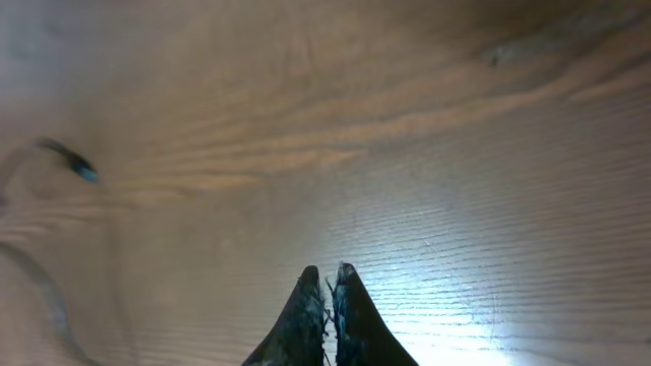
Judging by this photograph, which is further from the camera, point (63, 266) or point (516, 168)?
point (63, 266)

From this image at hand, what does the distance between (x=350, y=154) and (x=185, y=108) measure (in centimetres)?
18.4

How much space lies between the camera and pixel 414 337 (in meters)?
0.267

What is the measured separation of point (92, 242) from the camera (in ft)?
1.352

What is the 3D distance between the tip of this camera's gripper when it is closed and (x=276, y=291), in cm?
23.4

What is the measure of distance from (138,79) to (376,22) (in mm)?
266

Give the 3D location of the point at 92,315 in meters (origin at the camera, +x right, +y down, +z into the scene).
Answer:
(-0.299, 0.174, 0.424)

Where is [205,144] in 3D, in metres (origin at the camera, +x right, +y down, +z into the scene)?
(-0.117, -0.037, 0.332)

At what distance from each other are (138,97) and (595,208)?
426 mm

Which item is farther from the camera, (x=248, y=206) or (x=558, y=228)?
(x=248, y=206)

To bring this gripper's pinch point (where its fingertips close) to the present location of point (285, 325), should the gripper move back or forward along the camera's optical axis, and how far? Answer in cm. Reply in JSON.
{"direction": "back", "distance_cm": 3.1}

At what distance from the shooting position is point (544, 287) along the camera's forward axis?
229mm

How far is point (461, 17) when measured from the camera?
23.7 cm

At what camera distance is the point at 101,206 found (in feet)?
1.312

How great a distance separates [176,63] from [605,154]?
373 millimetres

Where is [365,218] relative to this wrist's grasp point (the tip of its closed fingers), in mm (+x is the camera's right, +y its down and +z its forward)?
(36, -4, 180)

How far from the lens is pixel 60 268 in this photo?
0.442 meters

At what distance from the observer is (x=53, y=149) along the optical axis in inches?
16.87

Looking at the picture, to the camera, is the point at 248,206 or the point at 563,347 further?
the point at 248,206

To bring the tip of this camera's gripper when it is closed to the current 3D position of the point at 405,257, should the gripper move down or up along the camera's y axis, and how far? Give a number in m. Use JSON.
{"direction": "down", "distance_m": 0.026}

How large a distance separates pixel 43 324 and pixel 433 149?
0.576 m

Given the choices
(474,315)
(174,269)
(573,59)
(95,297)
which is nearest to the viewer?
(573,59)

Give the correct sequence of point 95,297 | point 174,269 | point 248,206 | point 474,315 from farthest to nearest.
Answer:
point 95,297 > point 174,269 > point 248,206 > point 474,315

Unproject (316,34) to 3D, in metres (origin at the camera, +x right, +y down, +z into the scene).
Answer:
(-0.005, -0.125, 0.279)

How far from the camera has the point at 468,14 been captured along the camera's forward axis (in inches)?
9.25

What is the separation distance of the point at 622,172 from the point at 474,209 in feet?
0.296

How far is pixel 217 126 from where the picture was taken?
32.6cm
